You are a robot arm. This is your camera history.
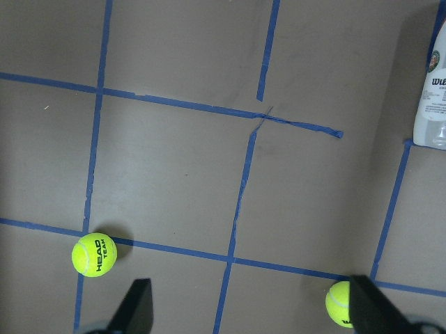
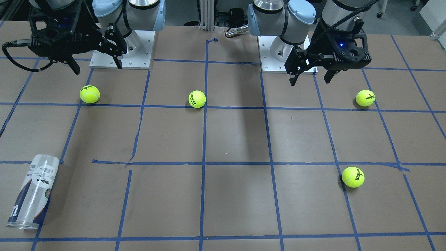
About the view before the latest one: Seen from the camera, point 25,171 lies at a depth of 52.2 cm.
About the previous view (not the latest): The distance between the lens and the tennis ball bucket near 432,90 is 43.8 cm.
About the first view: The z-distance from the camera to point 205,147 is 50.8 cm.
